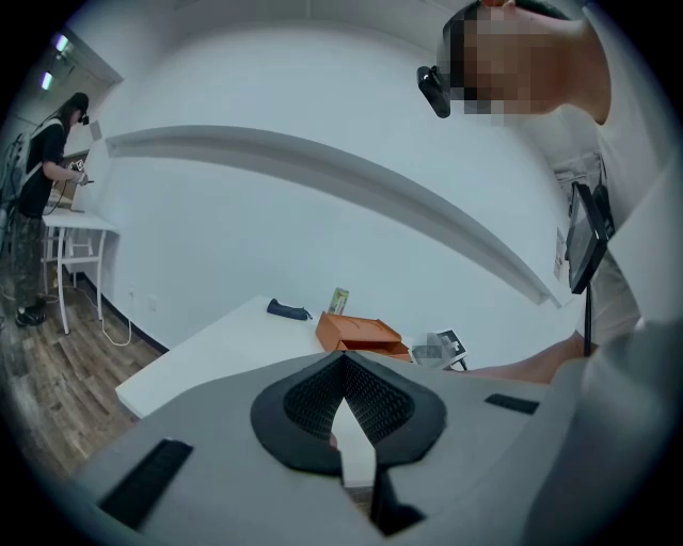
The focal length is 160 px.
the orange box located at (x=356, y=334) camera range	457 millimetres
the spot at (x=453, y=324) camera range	970 millimetres
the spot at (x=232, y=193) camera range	723 millimetres
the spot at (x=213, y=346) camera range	273 millimetres
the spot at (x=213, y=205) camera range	714 millimetres
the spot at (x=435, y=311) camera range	936 millimetres
